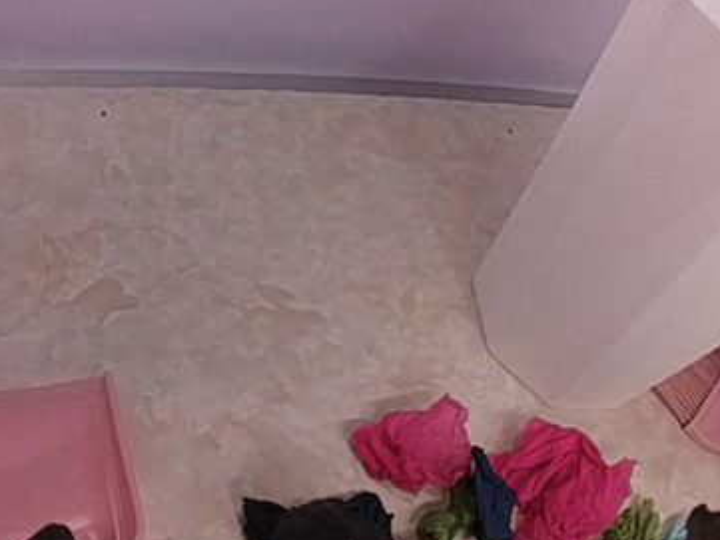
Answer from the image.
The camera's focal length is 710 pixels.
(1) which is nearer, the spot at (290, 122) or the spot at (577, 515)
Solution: The spot at (577, 515).
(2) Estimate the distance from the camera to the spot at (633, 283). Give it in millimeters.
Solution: 382 mm.
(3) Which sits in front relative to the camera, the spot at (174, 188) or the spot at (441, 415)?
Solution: The spot at (441, 415).
